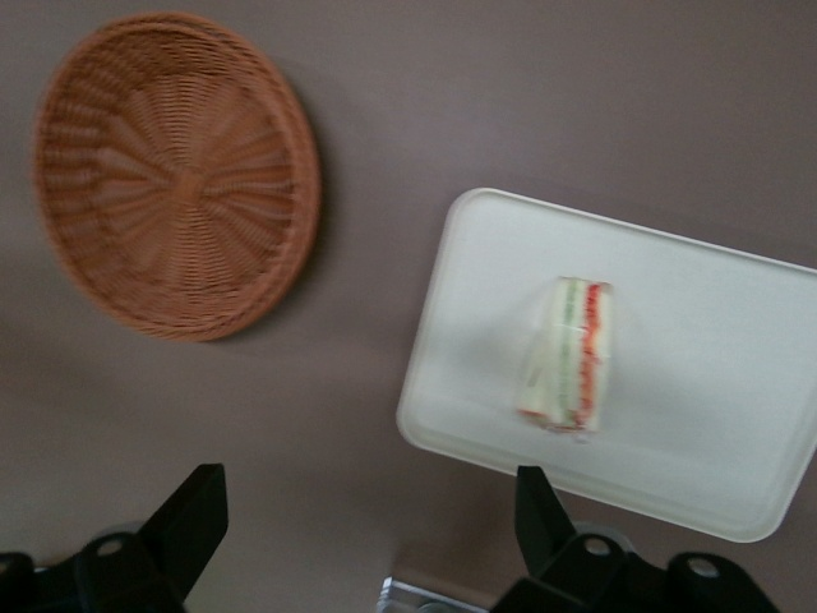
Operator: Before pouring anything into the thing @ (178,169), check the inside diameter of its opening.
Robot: 27cm.
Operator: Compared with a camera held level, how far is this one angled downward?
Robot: 77 degrees.
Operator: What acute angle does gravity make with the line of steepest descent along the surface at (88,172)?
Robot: 48 degrees.
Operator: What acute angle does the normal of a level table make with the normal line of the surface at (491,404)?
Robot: 1 degree.
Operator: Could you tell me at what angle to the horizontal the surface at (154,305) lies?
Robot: 55 degrees.
